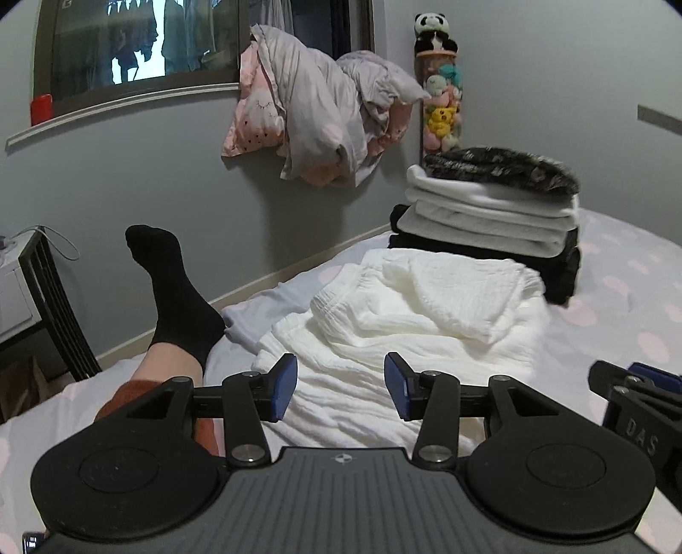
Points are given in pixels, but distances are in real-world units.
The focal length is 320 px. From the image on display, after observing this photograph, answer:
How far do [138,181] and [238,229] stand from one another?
470 millimetres

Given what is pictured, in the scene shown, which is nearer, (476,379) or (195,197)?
(476,379)

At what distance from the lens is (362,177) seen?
1.58 m

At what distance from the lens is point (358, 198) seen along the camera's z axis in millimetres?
1689

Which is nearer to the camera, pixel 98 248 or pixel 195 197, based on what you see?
pixel 98 248

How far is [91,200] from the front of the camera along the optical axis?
0.76 meters

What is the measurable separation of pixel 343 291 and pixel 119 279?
101.0 centimetres

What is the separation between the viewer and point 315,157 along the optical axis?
100.2 centimetres

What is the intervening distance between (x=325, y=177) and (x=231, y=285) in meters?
0.60

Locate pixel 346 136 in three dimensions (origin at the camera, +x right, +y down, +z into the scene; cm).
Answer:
(0.9, -49.7, 98.0)

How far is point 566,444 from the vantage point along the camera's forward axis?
0.173 feet

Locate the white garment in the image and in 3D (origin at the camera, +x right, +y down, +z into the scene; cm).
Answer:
(409, 315), at (6.4, 3.0, 30.3)

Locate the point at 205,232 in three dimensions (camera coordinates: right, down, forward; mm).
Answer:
(-532, -201, 1135)

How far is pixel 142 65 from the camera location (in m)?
0.79

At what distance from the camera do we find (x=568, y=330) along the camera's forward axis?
364 millimetres

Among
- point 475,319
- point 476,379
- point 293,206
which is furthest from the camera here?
point 293,206

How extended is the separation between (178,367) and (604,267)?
2.533 feet

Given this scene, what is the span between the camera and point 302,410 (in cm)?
24.8
